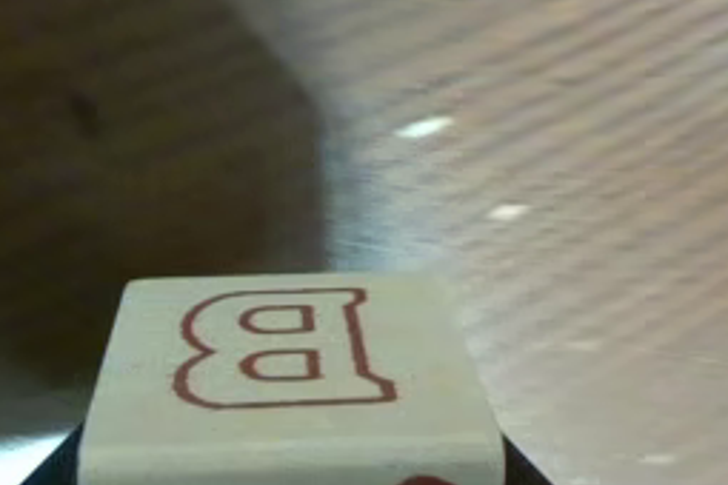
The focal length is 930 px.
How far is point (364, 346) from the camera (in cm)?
7.8
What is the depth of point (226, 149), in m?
0.097
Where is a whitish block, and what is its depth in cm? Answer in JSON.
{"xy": [289, 457], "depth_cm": 6.7}
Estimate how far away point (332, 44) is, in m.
0.098
